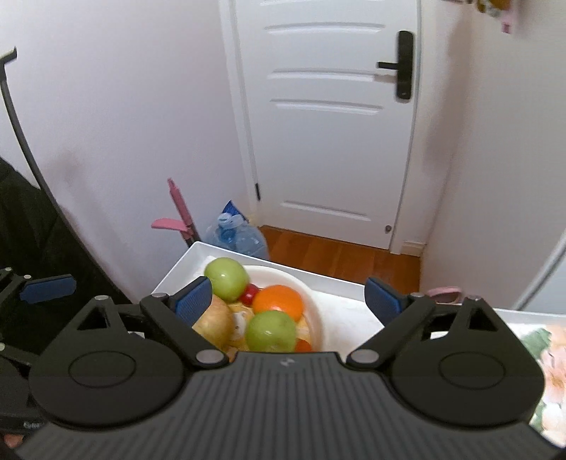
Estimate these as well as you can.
> What depth does the camera see the green apple at column 226, row 279 at? Report lengths in cm. A rough figure will do.
30
> Pick the farther one: the spot at column 295, row 49 or the spot at column 130, row 289.
spot at column 295, row 49
> Depth estimate for the spot at column 460, row 251, please. Report lengths in cm. A rough figure will do.
71
> Give me the range from the camera to the spot at column 226, row 27. Report lengths in cm. A rough figure will do.
90
> Estimate how far from the lens the spot at column 263, row 82 is. Report lengths in cm. A rough figure will do.
105
> What is the depth value of the spot at column 155, row 301? Report lengths in cm. A rough figure will do.
8
